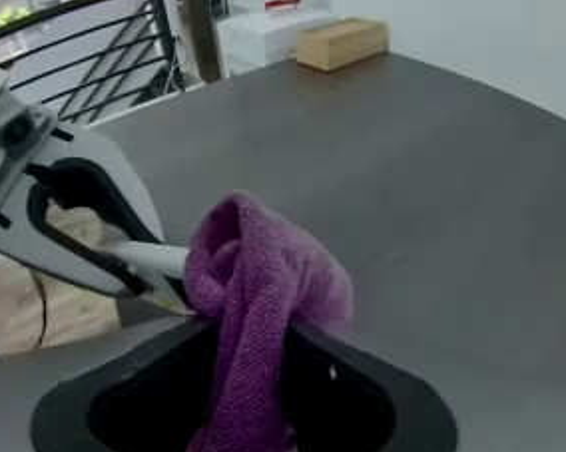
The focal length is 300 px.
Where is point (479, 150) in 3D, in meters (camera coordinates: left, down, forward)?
(-0.311, -0.107, 0.426)

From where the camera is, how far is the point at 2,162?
12.8cm

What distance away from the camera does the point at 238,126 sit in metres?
0.51

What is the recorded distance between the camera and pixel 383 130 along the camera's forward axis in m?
0.47

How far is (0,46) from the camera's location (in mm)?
1491

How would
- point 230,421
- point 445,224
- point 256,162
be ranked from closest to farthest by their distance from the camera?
1. point 230,421
2. point 445,224
3. point 256,162

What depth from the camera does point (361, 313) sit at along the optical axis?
0.28 metres

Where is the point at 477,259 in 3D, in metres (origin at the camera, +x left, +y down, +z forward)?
(-0.209, 0.042, 0.306)

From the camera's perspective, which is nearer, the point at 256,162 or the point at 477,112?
the point at 256,162

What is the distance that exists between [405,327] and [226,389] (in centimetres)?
21.9

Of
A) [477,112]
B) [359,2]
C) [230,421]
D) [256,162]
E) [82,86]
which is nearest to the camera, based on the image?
[230,421]

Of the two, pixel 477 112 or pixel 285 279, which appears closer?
pixel 285 279

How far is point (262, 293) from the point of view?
0.333 feet

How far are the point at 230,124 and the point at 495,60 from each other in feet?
1.94

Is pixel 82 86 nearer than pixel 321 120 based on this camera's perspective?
No

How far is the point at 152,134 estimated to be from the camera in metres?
0.52

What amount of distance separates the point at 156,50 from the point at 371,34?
2.46 m

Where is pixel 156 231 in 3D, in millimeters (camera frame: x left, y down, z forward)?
(82, 6, 186)

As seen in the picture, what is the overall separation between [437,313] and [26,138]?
35.3cm

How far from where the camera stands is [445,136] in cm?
45.6

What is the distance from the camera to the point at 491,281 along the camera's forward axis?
0.942 feet

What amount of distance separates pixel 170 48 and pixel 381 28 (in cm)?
221.3

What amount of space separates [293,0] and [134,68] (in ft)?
7.37
